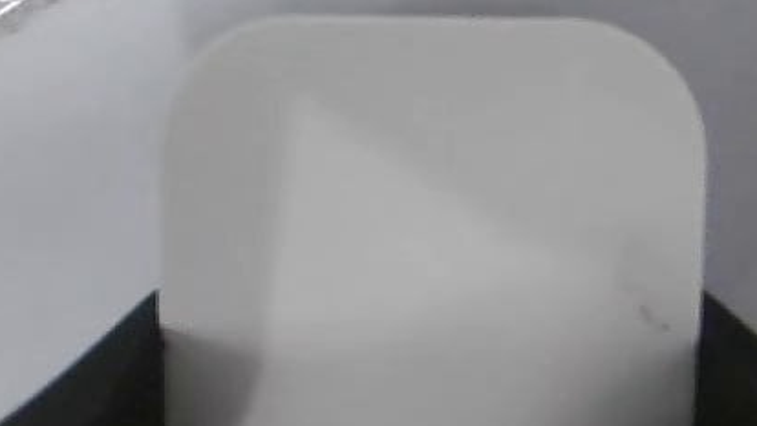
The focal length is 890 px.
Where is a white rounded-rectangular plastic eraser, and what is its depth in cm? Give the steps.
Position in the image: (434, 220)
Edge pixels: (163, 322), (697, 322)
Size in pixels = 697 - 163 = 534 px
Physical size ≈ 6.1 cm
Depth = focal length × physical size / size in pixels = 890 × 6.1 / 534 = 10.2 cm
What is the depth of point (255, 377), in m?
0.10
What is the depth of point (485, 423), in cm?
9.9
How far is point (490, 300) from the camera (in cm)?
9.9
